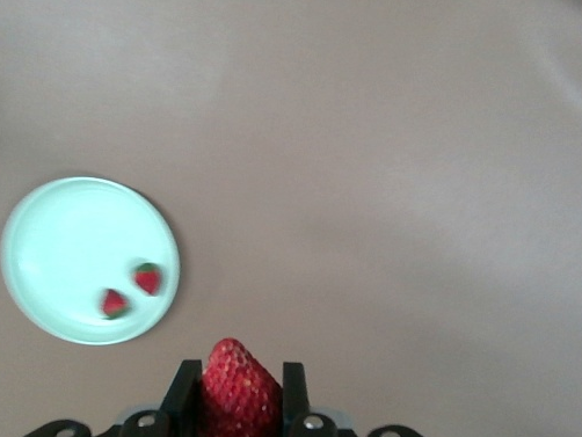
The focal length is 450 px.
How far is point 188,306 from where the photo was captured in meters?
0.541

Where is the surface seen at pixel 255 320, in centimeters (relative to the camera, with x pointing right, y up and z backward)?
(-4.4, -12.6, -54.8)

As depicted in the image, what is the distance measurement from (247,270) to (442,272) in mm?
236

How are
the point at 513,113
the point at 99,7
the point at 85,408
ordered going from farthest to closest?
the point at 85,408, the point at 513,113, the point at 99,7

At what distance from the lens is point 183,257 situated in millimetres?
531

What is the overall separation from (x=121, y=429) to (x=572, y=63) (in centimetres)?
58.4

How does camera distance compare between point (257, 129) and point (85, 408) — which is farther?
point (85, 408)

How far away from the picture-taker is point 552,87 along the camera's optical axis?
0.520m

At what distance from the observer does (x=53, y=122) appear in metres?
0.498

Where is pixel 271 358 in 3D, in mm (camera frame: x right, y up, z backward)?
(-24, -176, -557)

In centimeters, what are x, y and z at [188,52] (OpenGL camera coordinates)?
(-11.3, 18.2, -49.4)

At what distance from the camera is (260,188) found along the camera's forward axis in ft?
1.714

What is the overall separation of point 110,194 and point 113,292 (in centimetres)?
11.7

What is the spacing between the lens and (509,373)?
58.2 centimetres

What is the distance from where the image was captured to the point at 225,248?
53.2 centimetres

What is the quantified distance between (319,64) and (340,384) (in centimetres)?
38.8

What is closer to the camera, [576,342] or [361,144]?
[361,144]

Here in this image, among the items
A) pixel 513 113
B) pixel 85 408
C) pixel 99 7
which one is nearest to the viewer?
pixel 99 7

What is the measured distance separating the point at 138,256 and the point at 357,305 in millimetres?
271

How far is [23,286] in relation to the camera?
1.668 feet

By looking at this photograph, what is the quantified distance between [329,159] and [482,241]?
0.210 metres

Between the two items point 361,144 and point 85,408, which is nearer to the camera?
point 361,144

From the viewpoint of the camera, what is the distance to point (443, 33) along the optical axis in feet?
1.655
